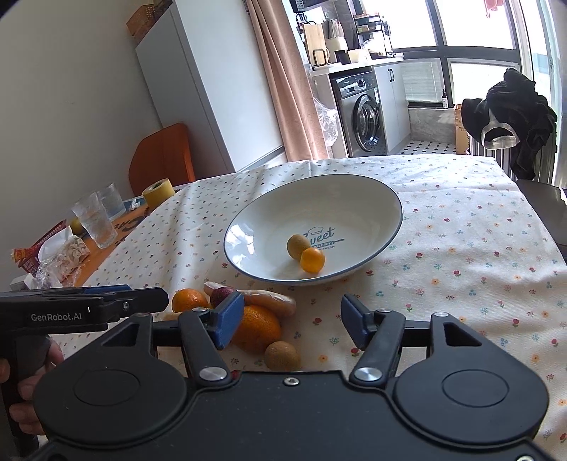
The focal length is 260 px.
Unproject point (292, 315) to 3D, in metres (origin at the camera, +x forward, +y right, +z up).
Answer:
(0.216, 0.002, -0.068)

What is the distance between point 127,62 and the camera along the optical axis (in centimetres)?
101.4

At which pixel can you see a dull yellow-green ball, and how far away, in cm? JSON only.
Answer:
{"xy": [297, 245], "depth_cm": 27.0}

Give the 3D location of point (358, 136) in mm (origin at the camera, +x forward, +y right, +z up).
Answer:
(1727, 474, 689)

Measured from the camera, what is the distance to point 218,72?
929 millimetres

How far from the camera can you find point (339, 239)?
0.991 ft

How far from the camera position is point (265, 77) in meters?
1.111

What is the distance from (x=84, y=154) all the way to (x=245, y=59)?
93.0 centimetres

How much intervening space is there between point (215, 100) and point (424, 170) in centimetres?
89.3

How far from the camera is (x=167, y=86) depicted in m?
1.033

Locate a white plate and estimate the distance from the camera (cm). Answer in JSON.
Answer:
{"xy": [372, 198], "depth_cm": 31.5}

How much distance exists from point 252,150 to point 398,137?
5.549 feet

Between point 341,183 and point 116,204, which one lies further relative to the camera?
point 116,204

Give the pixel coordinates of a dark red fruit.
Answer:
(222, 295)

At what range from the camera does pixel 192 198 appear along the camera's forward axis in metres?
0.559

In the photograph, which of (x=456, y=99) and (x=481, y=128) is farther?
(x=456, y=99)

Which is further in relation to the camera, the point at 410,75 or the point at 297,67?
the point at 410,75

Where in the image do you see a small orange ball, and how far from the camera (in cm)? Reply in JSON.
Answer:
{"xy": [312, 260], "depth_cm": 25.2}

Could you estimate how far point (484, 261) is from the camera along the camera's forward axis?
0.213 m

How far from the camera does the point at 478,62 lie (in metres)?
1.587

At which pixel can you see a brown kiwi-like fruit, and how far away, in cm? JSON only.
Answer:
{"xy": [282, 356], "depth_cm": 18.3}

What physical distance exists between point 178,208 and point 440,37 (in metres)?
2.719
